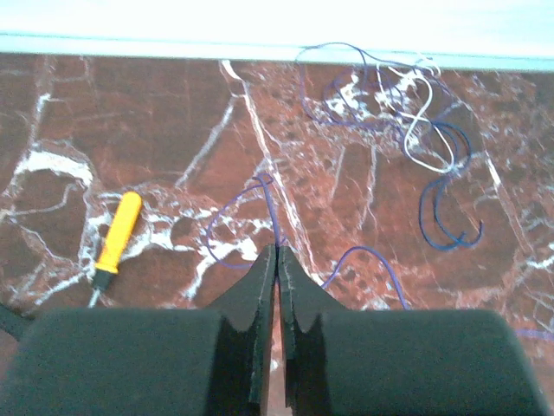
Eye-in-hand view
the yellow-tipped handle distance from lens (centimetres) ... 29.8
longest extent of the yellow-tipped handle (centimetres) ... 7.2
